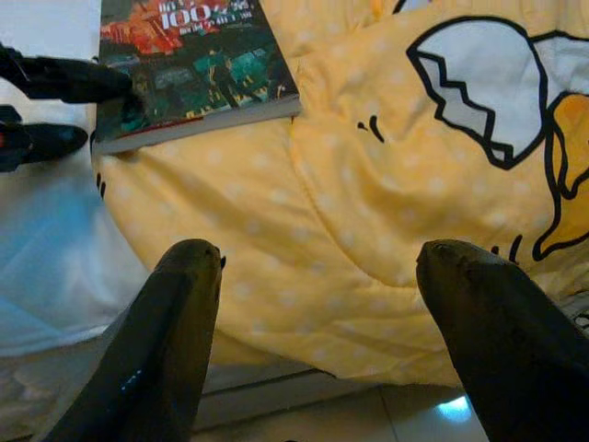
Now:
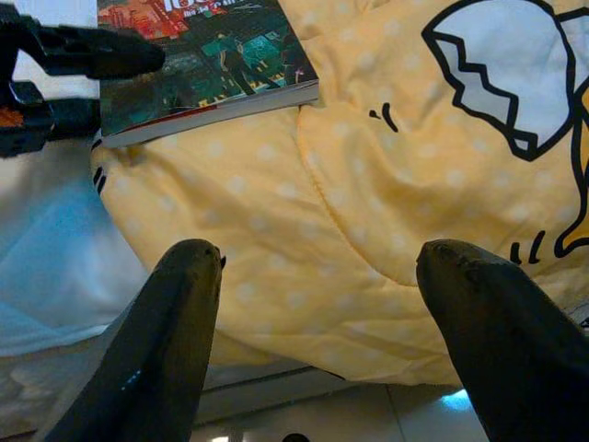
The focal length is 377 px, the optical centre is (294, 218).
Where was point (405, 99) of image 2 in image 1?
[391, 113]
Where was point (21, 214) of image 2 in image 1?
[29, 218]
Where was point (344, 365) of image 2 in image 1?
[334, 363]
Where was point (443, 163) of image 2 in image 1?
[425, 171]
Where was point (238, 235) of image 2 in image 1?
[234, 238]
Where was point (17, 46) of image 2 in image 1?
moved
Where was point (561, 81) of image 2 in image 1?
[535, 97]
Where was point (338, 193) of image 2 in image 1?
[327, 199]
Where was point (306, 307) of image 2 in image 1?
[298, 306]
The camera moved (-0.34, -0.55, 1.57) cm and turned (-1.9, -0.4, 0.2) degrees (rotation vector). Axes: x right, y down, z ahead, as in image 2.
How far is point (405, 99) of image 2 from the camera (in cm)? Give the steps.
Same point in image 1: (391, 113)
Lens distortion: small
Corrected for the turn = (391, 113) rotated by (1.9, 0.4, -0.2) degrees = (394, 99)
Shift in x = 394 - 405 = -11 px
Pixels from centre = 394 - 294 = 100 px
Depth = (focal length · move right - pixels from centre · move ahead) / shift = (377 · (-0.34) - 100 · 1.57) / (-11) = (-128.18 - 157) / (-11) = -285.18 / (-11) = 25.9 cm
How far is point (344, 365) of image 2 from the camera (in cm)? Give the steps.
Same point in image 1: (334, 363)
Lens distortion: small
Corrected for the turn = (334, 363) rotated by (1.9, 0.4, -0.2) degrees = (337, 349)
Shift in y = 349 - 365 = -16 px
Pixels from centre = 349 - 218 = 131 px
Depth = (focal length · move down - pixels from centre · move ahead) / shift = (377 · (-0.55) - 131 · 1.57) / (-16) = (-207.35 - 205.67) / (-16) = -413.02 / (-16) = 25.8 cm
